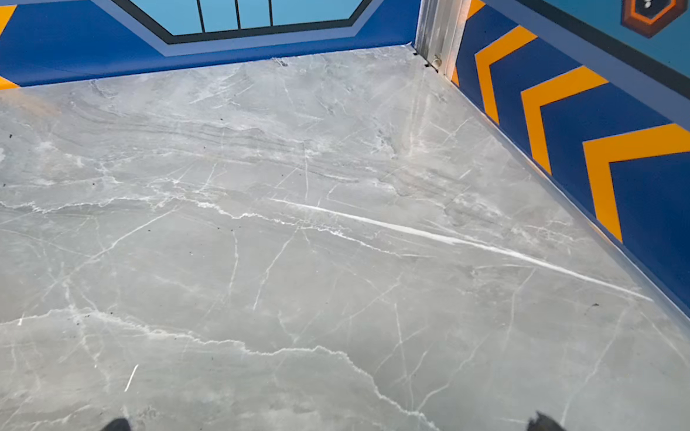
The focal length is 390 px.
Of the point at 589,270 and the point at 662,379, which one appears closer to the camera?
the point at 662,379

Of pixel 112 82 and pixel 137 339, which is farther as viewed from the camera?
pixel 112 82

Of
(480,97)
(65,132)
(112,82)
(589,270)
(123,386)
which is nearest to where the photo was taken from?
(123,386)

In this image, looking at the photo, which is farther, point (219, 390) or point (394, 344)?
point (394, 344)

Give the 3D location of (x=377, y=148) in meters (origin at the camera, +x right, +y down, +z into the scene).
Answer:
(0.025, -0.050, 0.315)

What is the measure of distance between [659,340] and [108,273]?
301 millimetres

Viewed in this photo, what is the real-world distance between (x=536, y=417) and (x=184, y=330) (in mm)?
173

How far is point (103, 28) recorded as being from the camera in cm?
38.0

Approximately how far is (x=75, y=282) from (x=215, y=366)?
3.85 inches

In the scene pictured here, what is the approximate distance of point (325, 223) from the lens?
0.26m

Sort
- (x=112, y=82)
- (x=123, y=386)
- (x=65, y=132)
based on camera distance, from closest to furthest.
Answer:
(x=123, y=386), (x=65, y=132), (x=112, y=82)

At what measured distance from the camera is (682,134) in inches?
10.59

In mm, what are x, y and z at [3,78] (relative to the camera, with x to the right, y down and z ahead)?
(-340, -128, 377)

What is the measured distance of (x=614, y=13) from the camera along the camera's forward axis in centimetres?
29.5

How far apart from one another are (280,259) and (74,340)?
0.11m

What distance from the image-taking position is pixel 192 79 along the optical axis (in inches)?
14.71

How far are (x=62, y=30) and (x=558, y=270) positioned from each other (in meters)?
0.47

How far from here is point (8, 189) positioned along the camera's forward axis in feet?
0.86

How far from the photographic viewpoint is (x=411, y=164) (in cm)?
30.3

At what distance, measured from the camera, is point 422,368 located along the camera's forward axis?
0.20 meters

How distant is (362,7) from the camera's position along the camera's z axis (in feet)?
1.49

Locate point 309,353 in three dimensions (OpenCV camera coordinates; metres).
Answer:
(-0.018, 0.064, 0.197)

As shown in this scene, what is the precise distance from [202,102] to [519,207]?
27.2 cm
